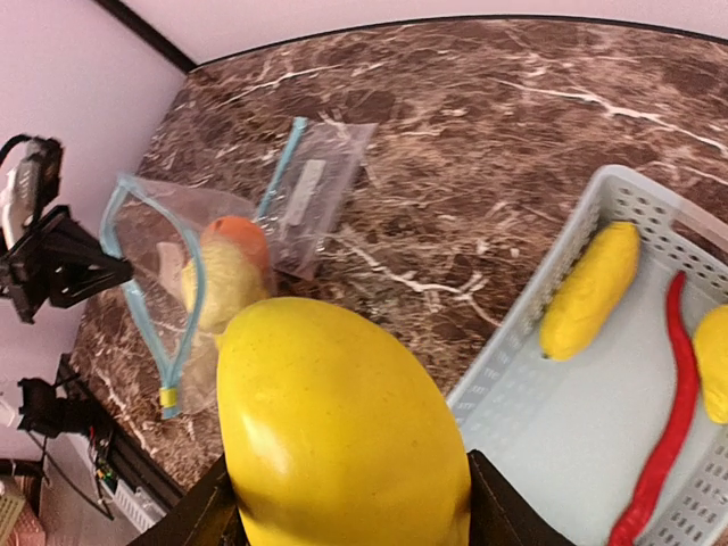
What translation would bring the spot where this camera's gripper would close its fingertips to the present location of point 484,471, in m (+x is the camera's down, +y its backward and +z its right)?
(-0.006, 0.013, 0.030)

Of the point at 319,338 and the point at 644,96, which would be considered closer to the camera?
the point at 319,338

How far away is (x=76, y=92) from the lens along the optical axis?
59.7cm

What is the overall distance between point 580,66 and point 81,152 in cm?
86.8

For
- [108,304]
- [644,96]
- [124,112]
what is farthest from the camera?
[124,112]

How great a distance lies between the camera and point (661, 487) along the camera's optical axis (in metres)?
0.197

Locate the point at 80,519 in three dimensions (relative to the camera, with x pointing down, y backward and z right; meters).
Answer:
(0.466, -0.510, -0.519)

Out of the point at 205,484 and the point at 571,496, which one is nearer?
the point at 205,484

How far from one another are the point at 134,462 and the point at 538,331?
22.19 inches

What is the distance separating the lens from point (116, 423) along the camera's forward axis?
0.518 m

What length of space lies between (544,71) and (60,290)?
1.742 feet

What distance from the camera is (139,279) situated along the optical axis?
0.301 meters

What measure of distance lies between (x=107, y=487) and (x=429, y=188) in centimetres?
66.7

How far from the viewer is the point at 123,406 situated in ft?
1.703

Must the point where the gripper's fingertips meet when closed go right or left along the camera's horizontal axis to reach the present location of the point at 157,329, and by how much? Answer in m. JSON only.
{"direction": "left", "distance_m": 0.164}

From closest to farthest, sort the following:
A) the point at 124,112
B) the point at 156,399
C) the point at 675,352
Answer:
the point at 675,352, the point at 156,399, the point at 124,112

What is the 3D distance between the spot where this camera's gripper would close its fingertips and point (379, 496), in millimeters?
32

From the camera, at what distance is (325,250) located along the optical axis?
1.388 ft

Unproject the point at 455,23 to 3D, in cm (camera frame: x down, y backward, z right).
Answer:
(-34.0, -44.3, 13.9)

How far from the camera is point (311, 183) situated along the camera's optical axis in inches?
18.27

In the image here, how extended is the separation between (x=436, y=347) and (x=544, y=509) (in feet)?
0.564

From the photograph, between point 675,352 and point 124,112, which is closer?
point 675,352

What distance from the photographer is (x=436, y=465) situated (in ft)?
0.234

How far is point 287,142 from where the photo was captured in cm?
51.0

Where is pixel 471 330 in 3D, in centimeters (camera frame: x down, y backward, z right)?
(4.9, -32.7, 10.3)

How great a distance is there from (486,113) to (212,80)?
56.9 cm

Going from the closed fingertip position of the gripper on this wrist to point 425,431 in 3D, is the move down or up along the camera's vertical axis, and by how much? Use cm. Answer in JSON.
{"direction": "up", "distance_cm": 2.1}
